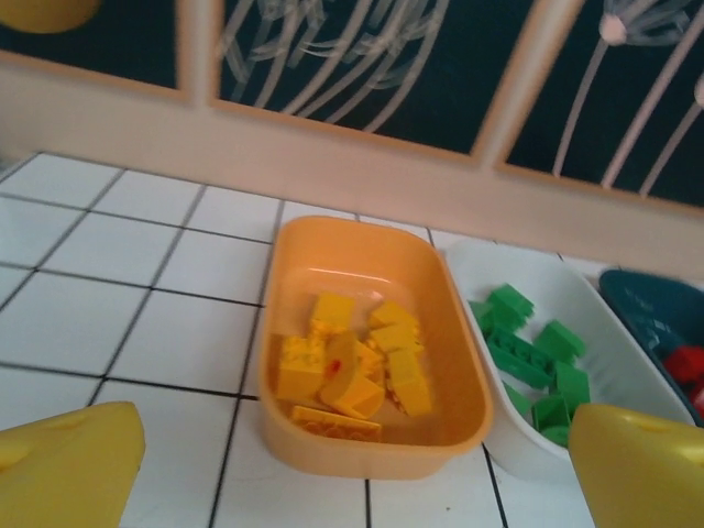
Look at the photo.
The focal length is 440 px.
(1) which is nearer, the orange tub near (373, 458) or the spot at pixel (435, 109)
Return JSON.
Solution: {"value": "orange tub near (373, 458)"}
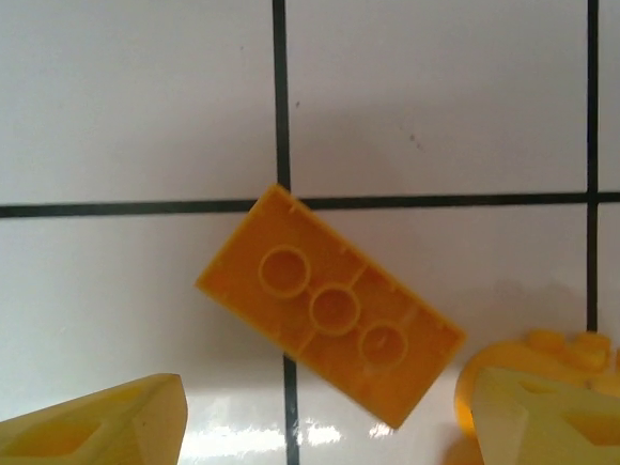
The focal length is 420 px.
(2) which is nearer, the spot at pixel (123, 413) or the spot at pixel (56, 96)
Return JSON.
Solution: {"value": "spot at pixel (123, 413)"}
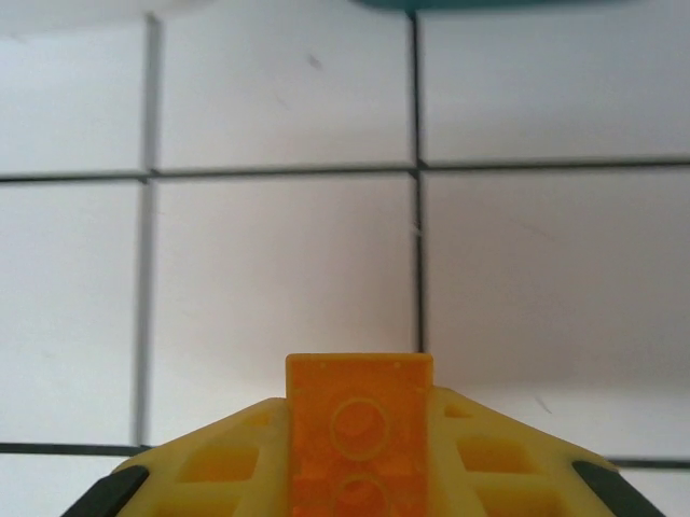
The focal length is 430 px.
(3) which is nearer, the spot at pixel (237, 248) or the orange brick near (358, 425)
Return JSON.
Solution: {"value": "orange brick near (358, 425)"}
